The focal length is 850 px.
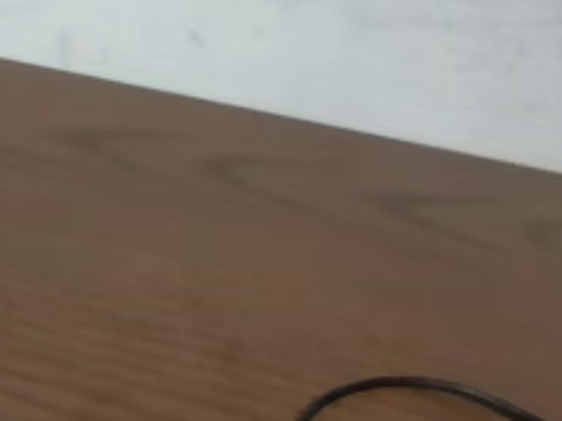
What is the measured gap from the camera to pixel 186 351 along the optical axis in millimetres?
373

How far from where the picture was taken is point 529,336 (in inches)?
18.42

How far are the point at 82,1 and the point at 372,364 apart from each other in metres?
0.319

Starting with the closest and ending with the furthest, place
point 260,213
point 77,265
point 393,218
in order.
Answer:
point 77,265 → point 260,213 → point 393,218

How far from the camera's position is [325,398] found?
373mm

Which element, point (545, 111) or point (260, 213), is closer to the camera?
point (260, 213)

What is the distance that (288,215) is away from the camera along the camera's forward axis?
0.503 meters

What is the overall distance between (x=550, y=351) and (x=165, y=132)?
0.258 m

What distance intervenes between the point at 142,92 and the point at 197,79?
0.040 meters

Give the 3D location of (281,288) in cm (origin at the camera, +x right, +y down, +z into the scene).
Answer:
(-0.2, 4.0, 43.6)

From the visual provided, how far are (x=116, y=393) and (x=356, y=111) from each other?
1.133ft

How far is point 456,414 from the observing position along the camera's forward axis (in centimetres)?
39.4

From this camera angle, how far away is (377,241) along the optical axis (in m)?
0.507

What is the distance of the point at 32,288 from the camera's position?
0.376 meters

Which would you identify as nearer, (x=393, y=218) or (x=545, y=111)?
(x=393, y=218)

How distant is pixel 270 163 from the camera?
0.557m

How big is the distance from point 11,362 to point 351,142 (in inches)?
13.61

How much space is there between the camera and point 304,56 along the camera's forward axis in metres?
0.603

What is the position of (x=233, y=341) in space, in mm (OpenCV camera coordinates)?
(-22, 59, 389)

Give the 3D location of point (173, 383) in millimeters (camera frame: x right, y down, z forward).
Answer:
(-45, 72, 352)

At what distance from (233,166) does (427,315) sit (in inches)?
6.12

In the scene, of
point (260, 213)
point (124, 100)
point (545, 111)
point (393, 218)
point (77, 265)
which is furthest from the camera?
point (545, 111)

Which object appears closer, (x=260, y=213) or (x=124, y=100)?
(x=260, y=213)
